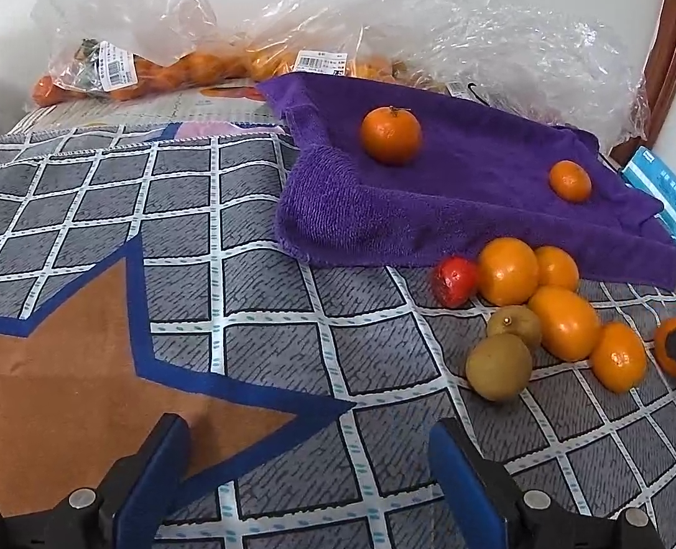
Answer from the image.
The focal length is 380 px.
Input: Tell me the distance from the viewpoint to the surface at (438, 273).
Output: about 16.8 cm
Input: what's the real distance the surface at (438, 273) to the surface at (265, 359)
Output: about 8.5 cm
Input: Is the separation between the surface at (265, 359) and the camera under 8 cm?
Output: nope
